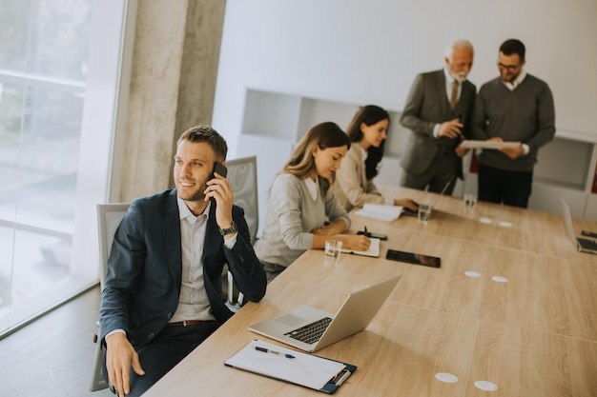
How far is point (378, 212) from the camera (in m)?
4.703
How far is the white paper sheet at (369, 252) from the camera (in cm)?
370.5
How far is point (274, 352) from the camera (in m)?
2.312
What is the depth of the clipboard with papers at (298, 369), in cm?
222.7
